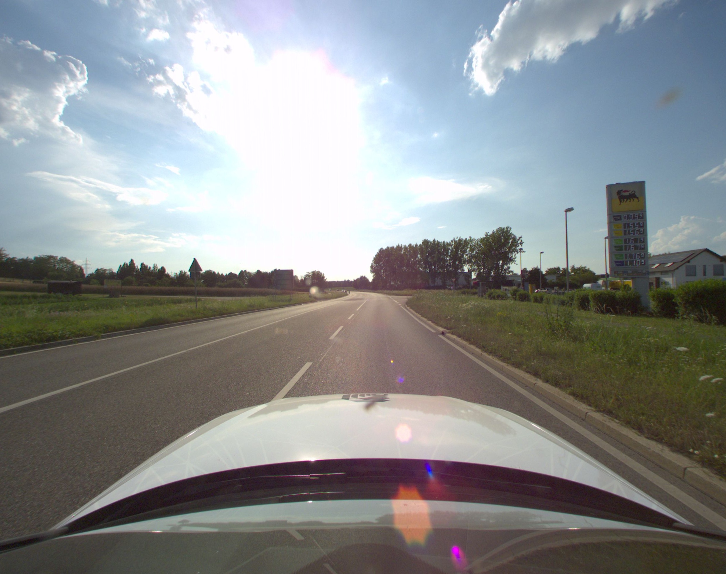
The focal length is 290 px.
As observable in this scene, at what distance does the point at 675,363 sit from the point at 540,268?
73095 mm

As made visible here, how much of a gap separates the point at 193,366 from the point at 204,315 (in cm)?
1051

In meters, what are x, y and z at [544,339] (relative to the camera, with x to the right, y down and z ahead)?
(4.17, 1.20, 6.61)

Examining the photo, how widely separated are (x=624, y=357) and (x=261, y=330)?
10.3 metres

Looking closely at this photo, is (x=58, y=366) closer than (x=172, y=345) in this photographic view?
Yes

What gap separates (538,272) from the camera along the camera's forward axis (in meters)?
66.5

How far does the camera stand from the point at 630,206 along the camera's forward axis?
48.8 ft

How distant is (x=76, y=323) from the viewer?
9.33 m

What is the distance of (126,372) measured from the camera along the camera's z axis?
17.4 feet

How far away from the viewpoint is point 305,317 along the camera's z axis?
16.3 m

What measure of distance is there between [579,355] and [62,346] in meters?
12.6

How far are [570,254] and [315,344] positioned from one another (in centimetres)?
2378

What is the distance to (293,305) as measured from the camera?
97.8ft

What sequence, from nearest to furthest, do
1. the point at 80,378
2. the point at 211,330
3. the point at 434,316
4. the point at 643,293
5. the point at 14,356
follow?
the point at 80,378, the point at 14,356, the point at 211,330, the point at 434,316, the point at 643,293

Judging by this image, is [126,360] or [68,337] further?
[68,337]

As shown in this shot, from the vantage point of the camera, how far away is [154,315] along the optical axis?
13.6 meters

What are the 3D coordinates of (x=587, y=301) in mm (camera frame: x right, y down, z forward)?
(12831, 845, 16421)

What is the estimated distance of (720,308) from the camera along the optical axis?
10.4 meters

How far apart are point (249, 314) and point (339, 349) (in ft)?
44.0

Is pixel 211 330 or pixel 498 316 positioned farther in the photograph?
pixel 211 330

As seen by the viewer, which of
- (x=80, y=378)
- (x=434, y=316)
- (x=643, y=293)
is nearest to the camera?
(x=80, y=378)

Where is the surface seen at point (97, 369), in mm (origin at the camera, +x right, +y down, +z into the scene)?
(-5241, 1615, 5594)

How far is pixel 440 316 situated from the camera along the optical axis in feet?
41.4
